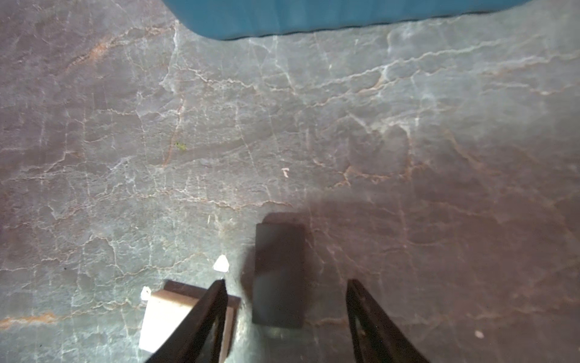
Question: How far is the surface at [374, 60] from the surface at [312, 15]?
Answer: About 4.1 centimeters.

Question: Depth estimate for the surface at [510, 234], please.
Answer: About 9.5 centimeters.

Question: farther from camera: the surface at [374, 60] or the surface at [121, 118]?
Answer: The surface at [121, 118].

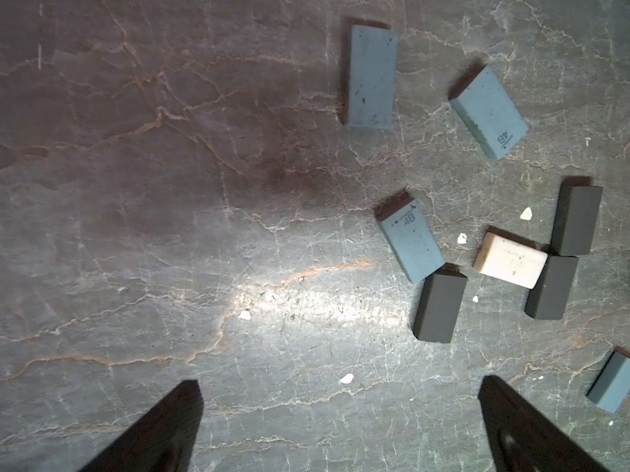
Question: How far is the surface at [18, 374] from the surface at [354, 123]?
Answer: About 21.9 centimeters.

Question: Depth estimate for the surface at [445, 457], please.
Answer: About 21.9 centimeters.

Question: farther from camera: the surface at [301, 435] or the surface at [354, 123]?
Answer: The surface at [301, 435].

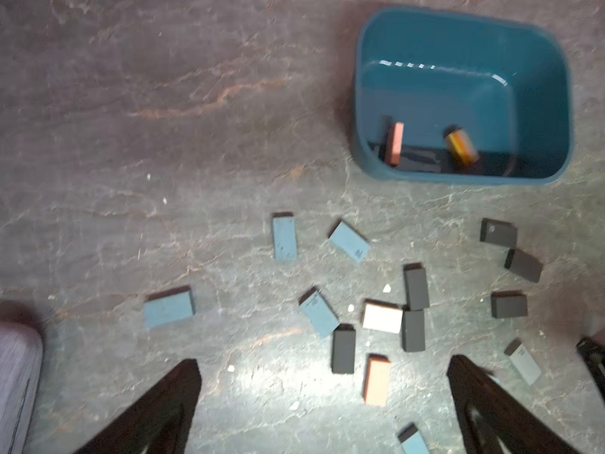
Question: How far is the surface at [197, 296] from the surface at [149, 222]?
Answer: About 8.9 centimeters.

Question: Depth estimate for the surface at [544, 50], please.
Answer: About 26.5 centimeters.

